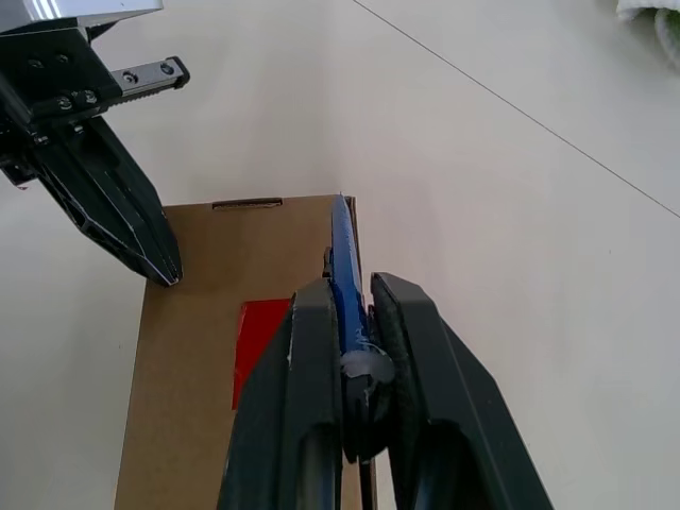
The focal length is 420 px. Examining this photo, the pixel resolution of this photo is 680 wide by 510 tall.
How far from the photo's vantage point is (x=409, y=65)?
324mm

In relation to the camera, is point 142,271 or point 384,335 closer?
point 384,335

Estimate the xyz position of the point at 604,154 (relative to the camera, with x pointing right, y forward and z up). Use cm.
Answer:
(18.9, 28.3, 6.8)

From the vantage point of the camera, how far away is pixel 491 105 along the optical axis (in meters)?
0.304

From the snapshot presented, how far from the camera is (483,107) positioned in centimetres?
30.3

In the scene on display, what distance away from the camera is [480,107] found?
30.3cm

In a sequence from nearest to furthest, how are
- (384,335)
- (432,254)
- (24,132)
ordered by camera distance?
1. (384,335)
2. (24,132)
3. (432,254)

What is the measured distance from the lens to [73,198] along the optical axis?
153mm

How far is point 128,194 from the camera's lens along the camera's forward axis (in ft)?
0.533

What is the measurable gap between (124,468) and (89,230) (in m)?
0.089

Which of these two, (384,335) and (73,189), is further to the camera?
(73,189)

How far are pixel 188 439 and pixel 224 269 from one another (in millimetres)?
67

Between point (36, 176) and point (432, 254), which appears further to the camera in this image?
point (432, 254)

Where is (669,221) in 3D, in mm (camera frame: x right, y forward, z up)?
(215, 259, 20)

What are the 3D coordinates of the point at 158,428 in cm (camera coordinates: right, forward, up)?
(-6.4, 15.2, -6.5)

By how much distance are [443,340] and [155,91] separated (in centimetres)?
17.2

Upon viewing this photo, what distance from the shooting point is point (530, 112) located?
0.301 m

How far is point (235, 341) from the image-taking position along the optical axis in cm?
16.5

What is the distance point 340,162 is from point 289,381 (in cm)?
23.7

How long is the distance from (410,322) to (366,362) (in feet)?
0.035

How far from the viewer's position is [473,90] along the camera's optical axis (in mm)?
311

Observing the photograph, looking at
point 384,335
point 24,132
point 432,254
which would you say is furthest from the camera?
point 432,254
